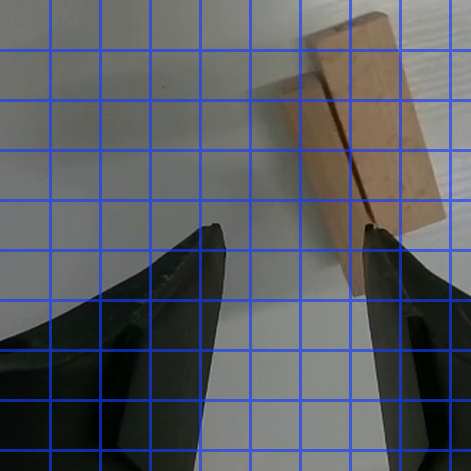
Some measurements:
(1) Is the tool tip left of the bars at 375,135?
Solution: Yes
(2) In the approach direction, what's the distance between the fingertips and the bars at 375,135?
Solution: Roughly 0.046 metres ahead of the tips.
